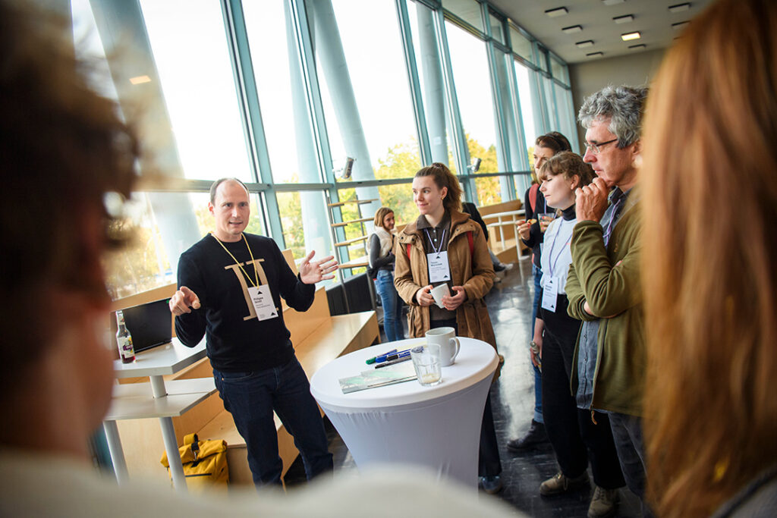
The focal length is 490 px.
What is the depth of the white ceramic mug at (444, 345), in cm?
200.6
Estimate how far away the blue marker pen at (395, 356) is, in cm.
213.7
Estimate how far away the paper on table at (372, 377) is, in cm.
194.4
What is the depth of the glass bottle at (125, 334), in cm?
223.2
